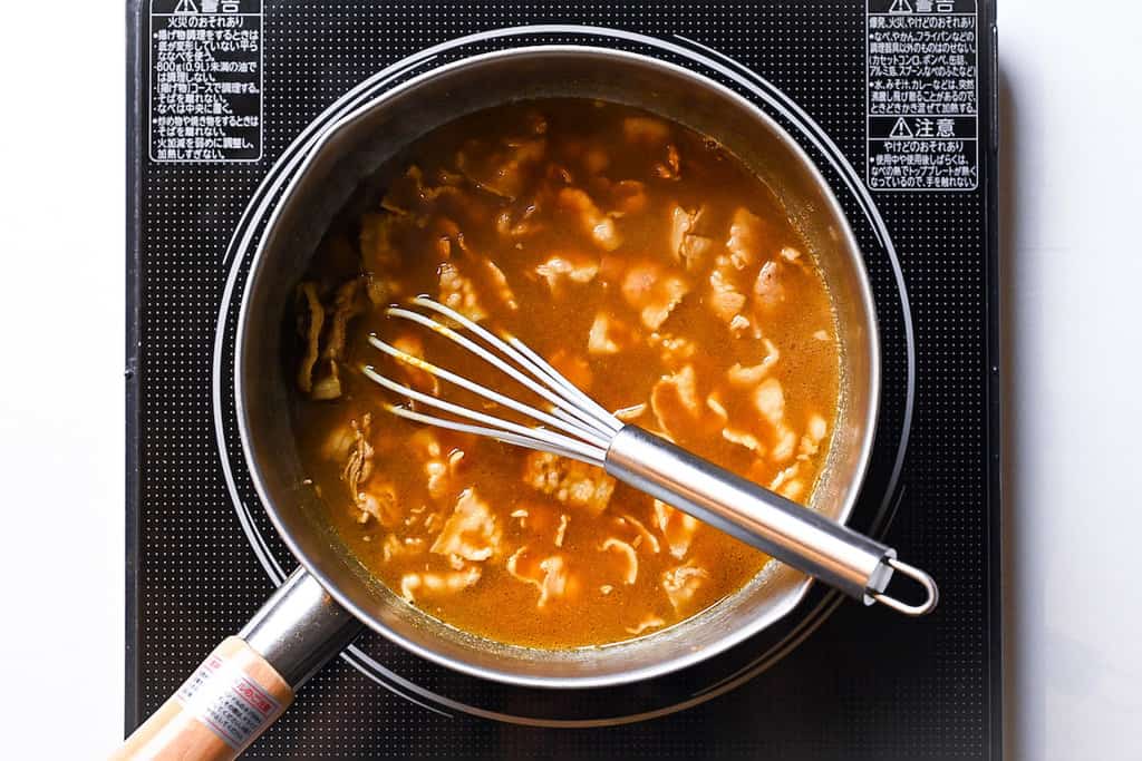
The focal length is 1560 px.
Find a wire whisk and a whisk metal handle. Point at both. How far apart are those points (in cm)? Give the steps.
Wire whisk: at (635, 457), depth: about 49.4 cm
Whisk metal handle: at (762, 519), depth: about 47.8 cm
Difference in the image plane: about 4.2 cm
Depth difference = 49.4 - 47.8 = 1.6 cm
Straight-line distance = sqrt(difference in the image plane^2 + depth difference^2) = sqrt(4.2^2 + 1.6^2) = 4.5 cm
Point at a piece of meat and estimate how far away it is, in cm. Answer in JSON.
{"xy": [308, 332], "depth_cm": 53.3}
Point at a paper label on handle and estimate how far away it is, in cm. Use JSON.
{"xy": [228, 701], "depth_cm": 48.9}
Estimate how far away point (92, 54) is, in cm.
58.2
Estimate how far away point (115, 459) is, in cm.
57.8
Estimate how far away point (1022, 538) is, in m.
0.577
